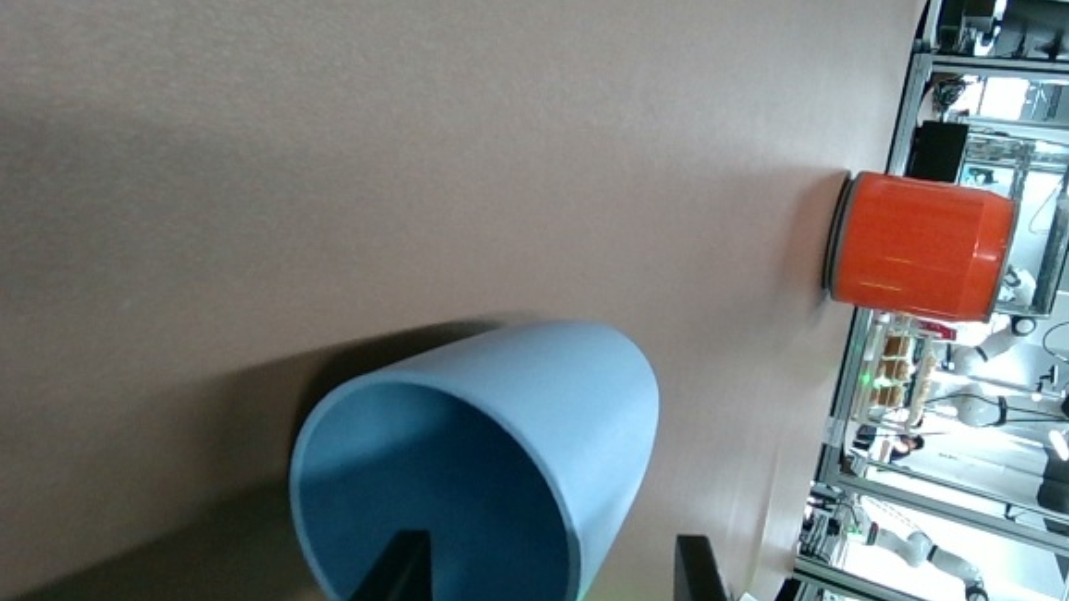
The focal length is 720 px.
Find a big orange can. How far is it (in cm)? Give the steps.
Location: (918, 246)
Edge pixels: (908, 314), (929, 182)
Size in the image = sqrt((929 - 908)^2 + (314 - 182)^2) = 134 px
Actual size: about 17.1 cm
Distance from the camera = focal length * actual size / size in the image = 720 * 17.1 / 134 = 91.9 cm
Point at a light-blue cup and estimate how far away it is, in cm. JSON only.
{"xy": [474, 463], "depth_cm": 21.7}
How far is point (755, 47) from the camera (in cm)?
45.8
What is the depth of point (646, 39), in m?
0.311
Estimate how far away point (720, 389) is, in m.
0.576
